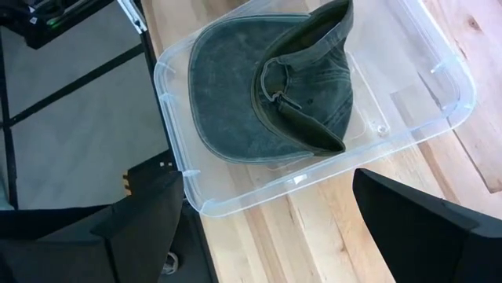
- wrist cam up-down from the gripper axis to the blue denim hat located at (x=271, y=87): up 14 millimeters
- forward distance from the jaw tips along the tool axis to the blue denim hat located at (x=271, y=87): 176 millimeters
